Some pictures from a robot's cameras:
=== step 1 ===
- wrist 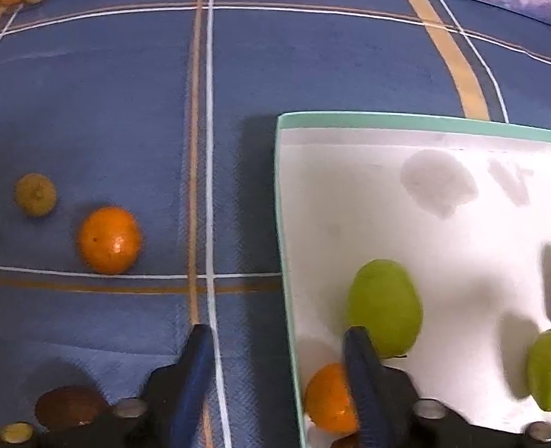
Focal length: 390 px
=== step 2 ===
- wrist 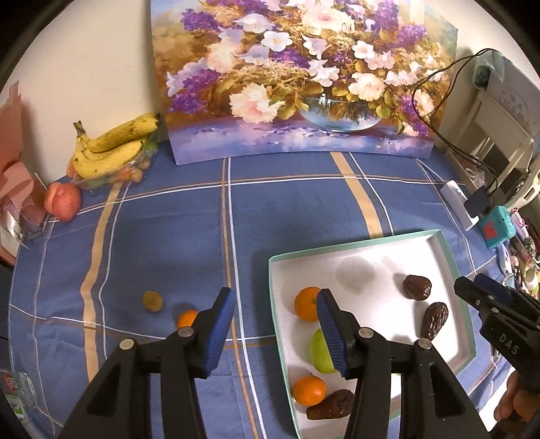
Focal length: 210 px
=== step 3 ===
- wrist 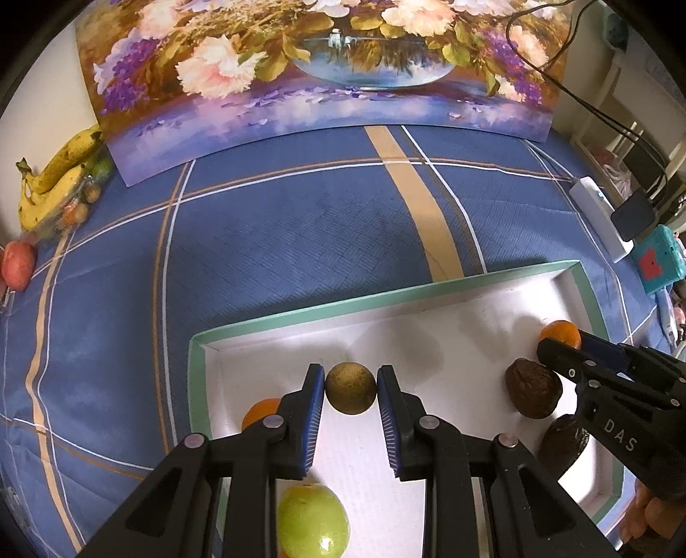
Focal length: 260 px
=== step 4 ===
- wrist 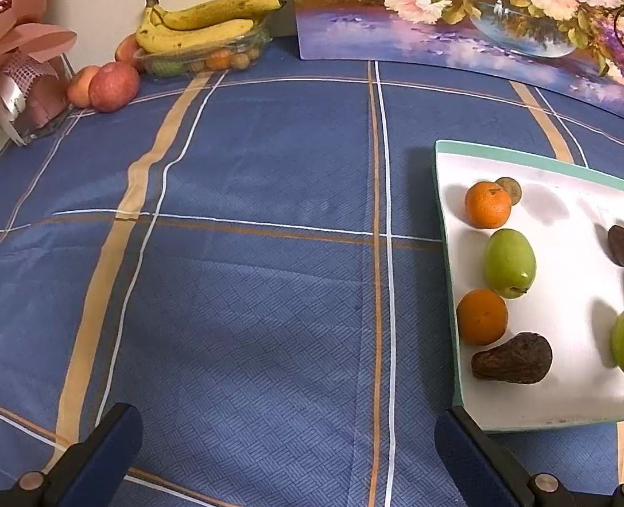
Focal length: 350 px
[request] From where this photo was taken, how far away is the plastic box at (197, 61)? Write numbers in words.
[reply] Forty-three centimetres
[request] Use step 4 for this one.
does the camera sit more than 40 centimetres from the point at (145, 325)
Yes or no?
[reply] No
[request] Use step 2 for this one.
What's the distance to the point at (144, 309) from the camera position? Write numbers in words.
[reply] Twenty-two centimetres
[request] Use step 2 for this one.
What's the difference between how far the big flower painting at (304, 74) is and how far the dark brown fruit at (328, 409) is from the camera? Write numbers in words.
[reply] Ten centimetres
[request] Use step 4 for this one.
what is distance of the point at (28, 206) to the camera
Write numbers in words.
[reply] Thirty-three centimetres
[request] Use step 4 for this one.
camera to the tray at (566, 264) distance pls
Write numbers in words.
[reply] Twenty-four centimetres
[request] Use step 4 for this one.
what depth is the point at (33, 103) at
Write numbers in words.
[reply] Thirty-eight centimetres
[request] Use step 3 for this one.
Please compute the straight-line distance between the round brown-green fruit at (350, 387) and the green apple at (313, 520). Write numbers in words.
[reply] Seven centimetres
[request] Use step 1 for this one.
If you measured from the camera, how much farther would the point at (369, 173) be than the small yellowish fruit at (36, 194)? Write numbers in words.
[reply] Four centimetres
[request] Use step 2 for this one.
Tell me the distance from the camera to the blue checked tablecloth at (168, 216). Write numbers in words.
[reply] Twenty-eight centimetres
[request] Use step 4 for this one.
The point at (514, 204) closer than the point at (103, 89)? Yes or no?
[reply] Yes
